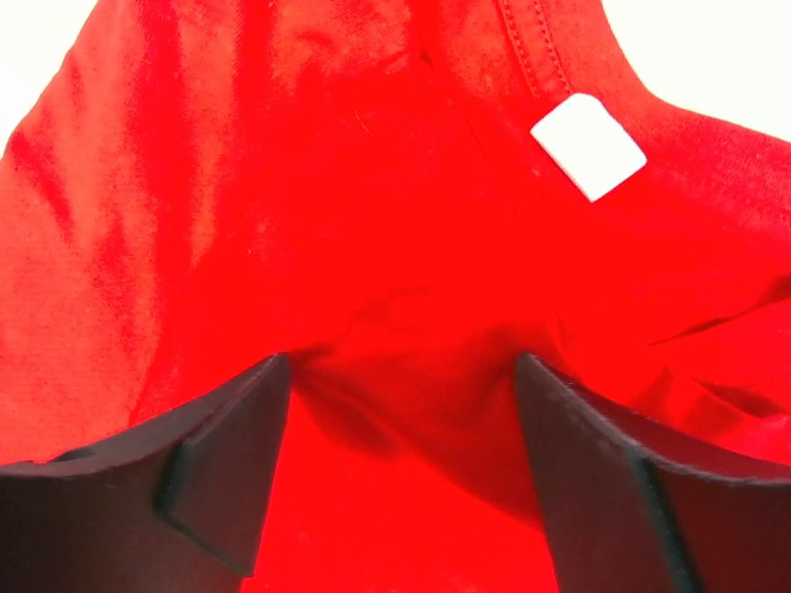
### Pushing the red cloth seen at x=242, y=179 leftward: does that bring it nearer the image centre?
no

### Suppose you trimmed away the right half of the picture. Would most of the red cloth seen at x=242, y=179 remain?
yes

